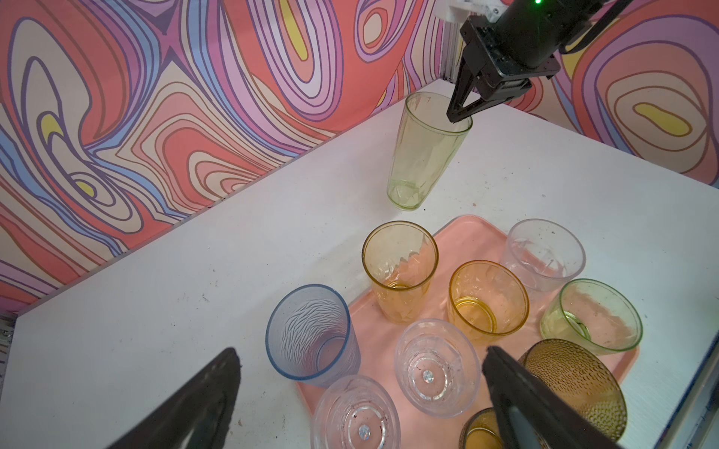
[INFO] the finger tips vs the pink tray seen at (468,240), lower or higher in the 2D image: lower
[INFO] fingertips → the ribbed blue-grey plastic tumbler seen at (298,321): 0.214 m
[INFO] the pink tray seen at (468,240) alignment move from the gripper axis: right by 0.183 m; down by 0.136 m
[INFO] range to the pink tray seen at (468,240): 0.430 m
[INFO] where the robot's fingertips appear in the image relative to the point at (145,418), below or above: above
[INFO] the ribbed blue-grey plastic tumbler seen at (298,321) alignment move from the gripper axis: left by 0.072 m; down by 0.140 m
